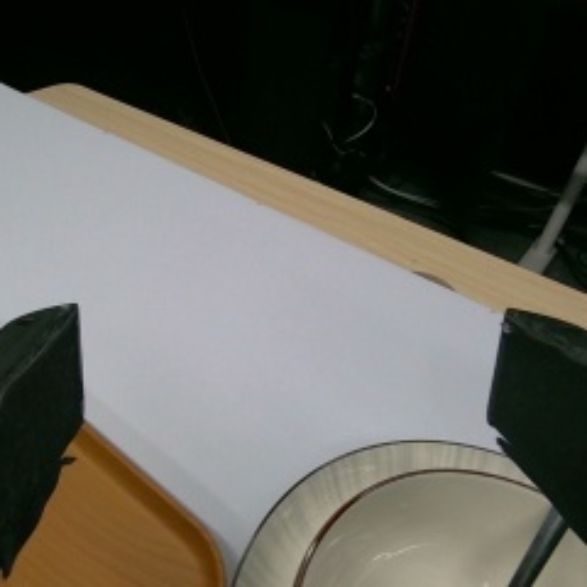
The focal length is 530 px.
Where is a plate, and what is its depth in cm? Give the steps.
Location: (395, 497)
Edges: (267, 513), (544, 513)
Apparent span = 544 - 267 = 277 px
Physical span ≈ 9.9 cm
Distance = focal length × physical span / apparent span = 530 × 9.9 / 277 = 18.9 cm
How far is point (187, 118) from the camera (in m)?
1.51
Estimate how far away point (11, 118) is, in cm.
56.6
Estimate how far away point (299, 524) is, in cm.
21.4
